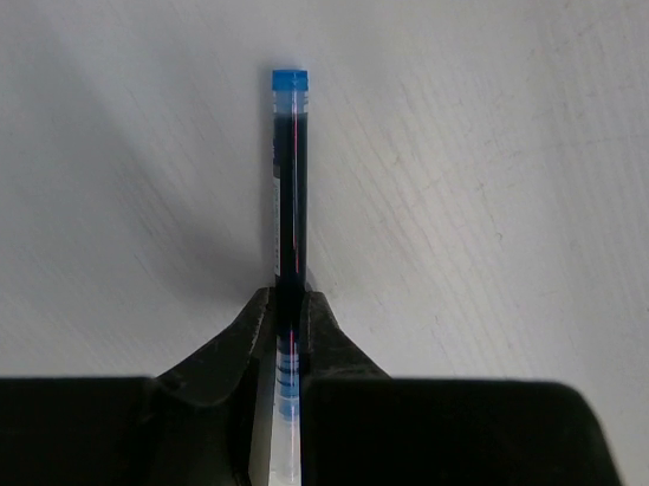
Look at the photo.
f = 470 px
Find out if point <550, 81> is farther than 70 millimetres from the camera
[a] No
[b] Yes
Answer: b
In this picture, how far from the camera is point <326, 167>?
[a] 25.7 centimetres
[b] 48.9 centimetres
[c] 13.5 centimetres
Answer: c
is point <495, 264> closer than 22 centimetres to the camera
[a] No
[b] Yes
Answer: b
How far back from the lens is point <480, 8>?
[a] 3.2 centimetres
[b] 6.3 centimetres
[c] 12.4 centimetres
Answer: c
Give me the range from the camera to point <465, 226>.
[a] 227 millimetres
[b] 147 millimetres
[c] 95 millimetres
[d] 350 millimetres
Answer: b
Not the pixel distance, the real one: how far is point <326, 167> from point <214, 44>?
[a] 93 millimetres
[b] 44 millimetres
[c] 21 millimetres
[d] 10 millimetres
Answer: b
